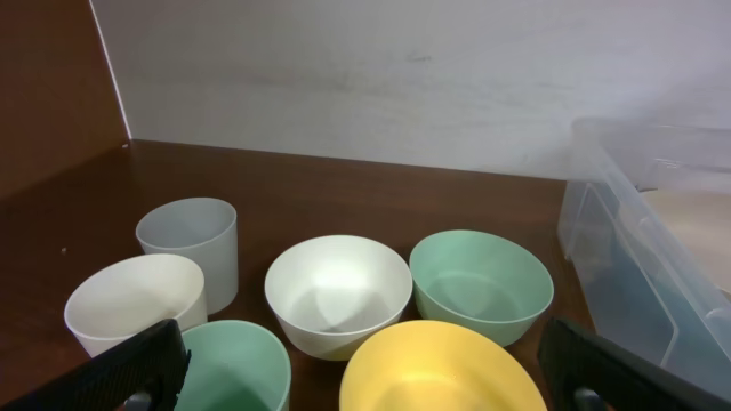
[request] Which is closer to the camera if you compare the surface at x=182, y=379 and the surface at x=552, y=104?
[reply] the surface at x=182, y=379
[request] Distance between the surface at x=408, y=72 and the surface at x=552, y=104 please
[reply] ~0.219 m
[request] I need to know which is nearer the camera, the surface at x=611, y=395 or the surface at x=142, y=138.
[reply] the surface at x=611, y=395
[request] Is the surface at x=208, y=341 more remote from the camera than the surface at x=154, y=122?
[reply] no
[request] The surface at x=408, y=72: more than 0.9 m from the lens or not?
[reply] no
